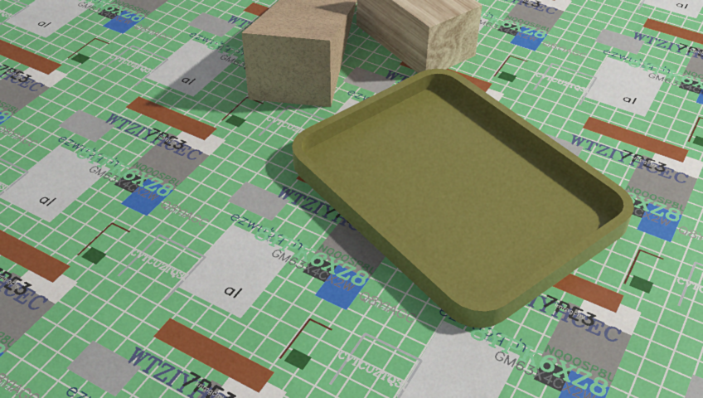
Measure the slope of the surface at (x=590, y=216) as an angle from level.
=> 0°
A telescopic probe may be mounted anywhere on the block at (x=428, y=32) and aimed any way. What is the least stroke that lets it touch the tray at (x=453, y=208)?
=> 1.0 cm
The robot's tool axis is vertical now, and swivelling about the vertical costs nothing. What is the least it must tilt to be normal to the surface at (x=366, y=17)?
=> 90°
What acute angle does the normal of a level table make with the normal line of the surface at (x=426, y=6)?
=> 0°
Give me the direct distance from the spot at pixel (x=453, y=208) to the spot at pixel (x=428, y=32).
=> 15.8 cm
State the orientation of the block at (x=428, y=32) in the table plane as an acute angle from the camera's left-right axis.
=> 54°
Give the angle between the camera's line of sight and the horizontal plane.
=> 45°
